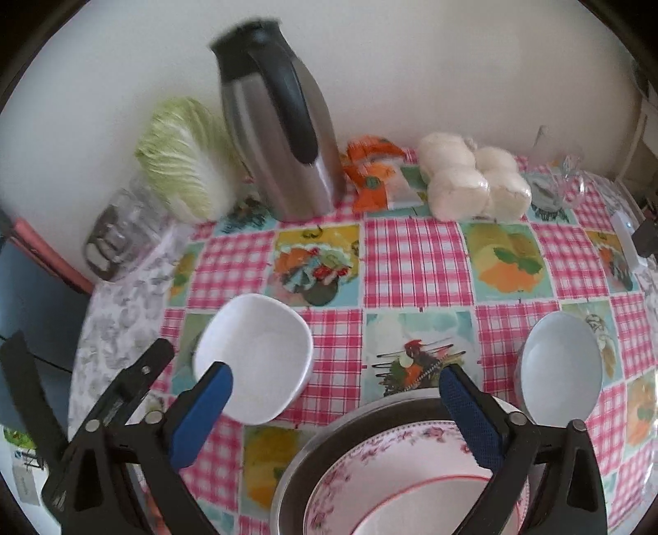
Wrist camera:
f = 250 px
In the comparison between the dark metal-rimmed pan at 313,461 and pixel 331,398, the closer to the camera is the dark metal-rimmed pan at 313,461.
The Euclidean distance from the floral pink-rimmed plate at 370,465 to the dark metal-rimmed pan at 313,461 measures five centimetres.
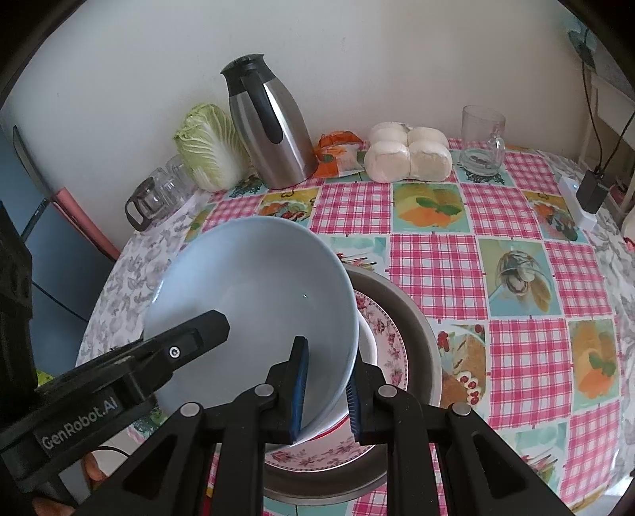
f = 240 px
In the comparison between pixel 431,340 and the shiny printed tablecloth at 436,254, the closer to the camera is pixel 431,340.
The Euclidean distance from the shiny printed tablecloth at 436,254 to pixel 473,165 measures twenty-two centimetres.
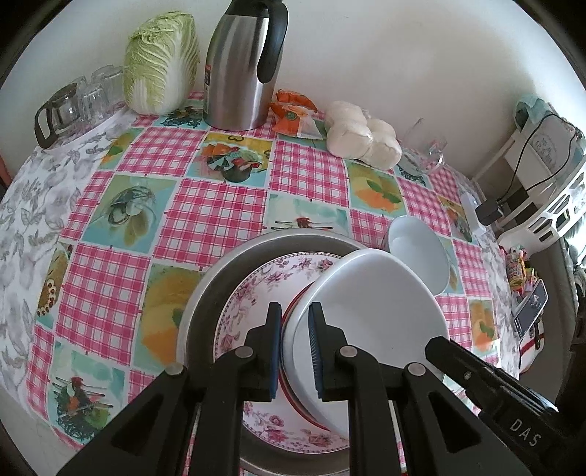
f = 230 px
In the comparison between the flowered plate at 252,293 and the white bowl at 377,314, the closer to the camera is the white bowl.
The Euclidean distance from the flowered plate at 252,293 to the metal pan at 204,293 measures four centimetres.
